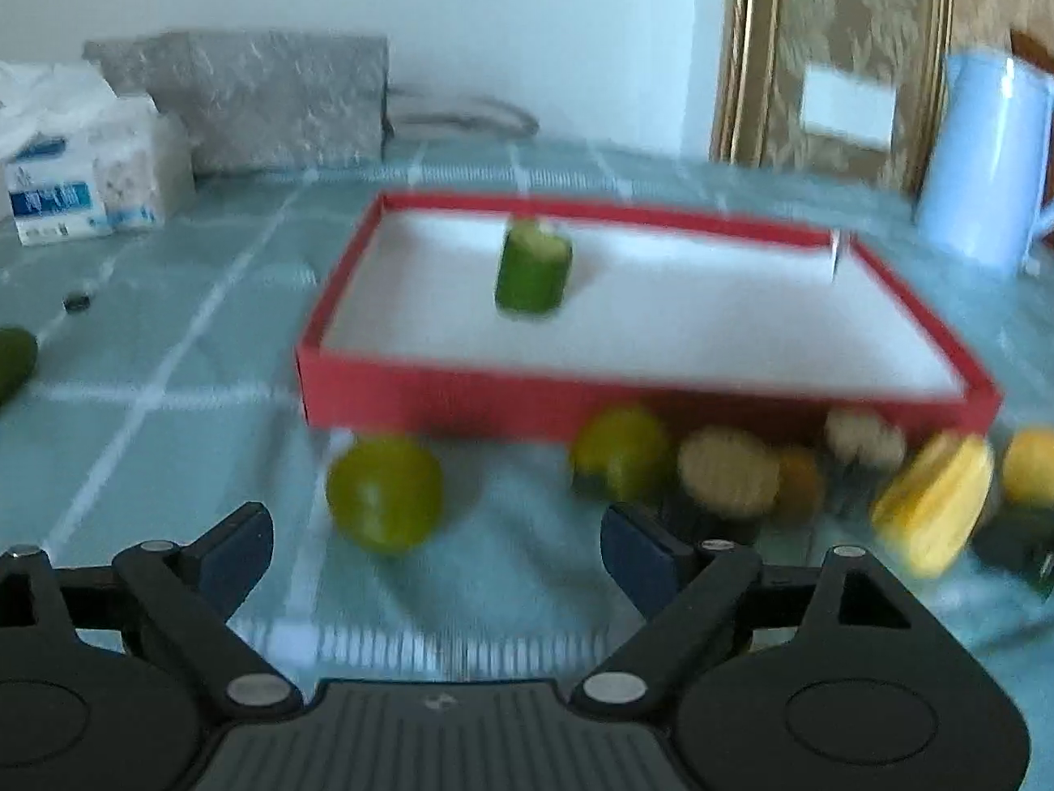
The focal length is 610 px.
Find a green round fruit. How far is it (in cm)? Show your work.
Pixel: (383, 486)
Endpoints: (384, 435), (384, 553)
Apparent size = 553 − 435 = 118 px
True size ≈ 3.4 cm
Depth = focal length × true size / apparent size = 610 × 3.4 / 118 = 17.6 cm
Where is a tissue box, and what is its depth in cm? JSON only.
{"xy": [121, 172], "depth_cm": 37.3}
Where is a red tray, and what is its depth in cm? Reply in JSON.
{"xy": [757, 326], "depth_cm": 29.7}
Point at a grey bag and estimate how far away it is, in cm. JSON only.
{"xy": [257, 99], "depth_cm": 47.9}
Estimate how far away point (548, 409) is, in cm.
20.4
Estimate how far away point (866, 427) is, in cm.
18.2
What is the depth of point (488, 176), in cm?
50.7
